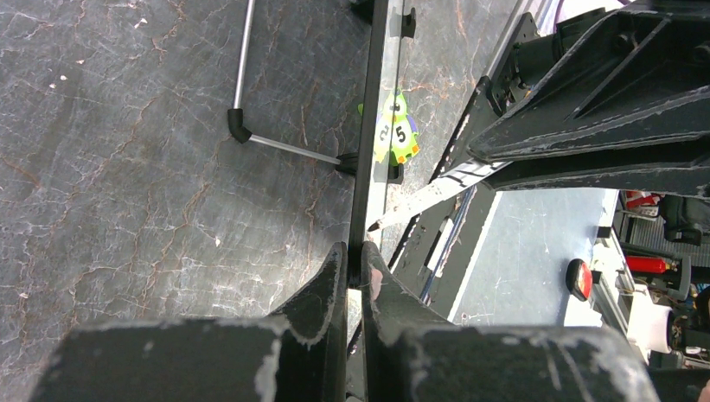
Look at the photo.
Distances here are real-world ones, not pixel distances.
What's the distance between the spot at pixel (633, 35) and the spot at pixel (452, 165)?
Answer:
0.316 meters
What is the range offset of the spot at pixel (452, 165) behind the spot at pixel (298, 104)?
Answer:
0.144 meters
How much is the distance from the spot at pixel (590, 149) to the spot at pixel (298, 104)?
Answer:
0.234 meters
Tell me how far into the scene the spot at pixel (633, 35) sits, measured from the camera.
Answer:
0.144 meters
I need to know: is the spot at pixel (590, 149) nearer the camera than the spot at pixel (222, 81) is? (Y/N)
Answer:
Y
